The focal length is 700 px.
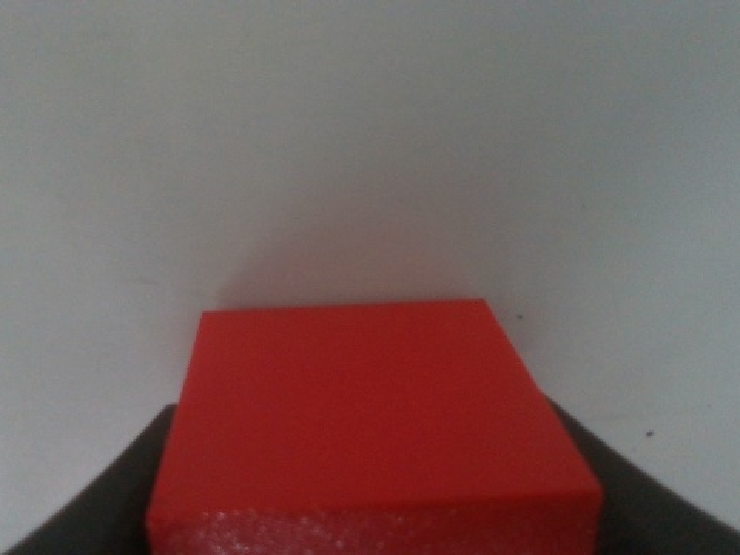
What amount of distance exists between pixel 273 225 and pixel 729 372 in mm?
91

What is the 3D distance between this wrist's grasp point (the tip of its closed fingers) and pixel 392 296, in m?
0.026

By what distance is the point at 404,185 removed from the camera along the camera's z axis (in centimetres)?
11.3

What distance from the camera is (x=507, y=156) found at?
113 mm

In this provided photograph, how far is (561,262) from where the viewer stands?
0.400 ft

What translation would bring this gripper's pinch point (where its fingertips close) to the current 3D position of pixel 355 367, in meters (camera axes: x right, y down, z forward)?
(-0.002, -0.017, -0.021)

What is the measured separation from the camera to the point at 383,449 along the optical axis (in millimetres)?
83

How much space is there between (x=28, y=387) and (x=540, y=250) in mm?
91

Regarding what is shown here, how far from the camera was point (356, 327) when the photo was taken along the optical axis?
108 mm

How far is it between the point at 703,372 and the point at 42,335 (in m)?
0.120

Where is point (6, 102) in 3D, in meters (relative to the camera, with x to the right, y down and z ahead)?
(-0.053, -0.026, 0.101)

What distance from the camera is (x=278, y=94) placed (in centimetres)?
10.5

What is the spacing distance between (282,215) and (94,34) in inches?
1.48

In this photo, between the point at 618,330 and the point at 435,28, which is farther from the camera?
the point at 618,330

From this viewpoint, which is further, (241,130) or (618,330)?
(618,330)

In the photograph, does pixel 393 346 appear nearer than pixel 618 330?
Yes

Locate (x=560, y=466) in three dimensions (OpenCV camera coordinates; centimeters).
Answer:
(2.2, 2.2, 8.3)

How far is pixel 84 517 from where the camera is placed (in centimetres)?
8.2

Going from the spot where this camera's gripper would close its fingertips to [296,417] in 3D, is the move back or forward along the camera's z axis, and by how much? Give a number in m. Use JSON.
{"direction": "back", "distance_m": 0.031}

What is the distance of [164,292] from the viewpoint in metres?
0.115

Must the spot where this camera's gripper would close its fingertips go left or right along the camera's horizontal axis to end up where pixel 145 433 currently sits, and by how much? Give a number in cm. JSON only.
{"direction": "left", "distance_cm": 3.3}

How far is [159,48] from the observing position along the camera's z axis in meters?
0.100

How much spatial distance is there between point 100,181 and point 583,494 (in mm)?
81

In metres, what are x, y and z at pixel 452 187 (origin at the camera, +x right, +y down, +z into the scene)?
(0.013, -0.015, 0.114)

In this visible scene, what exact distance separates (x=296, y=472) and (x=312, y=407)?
0.037 feet
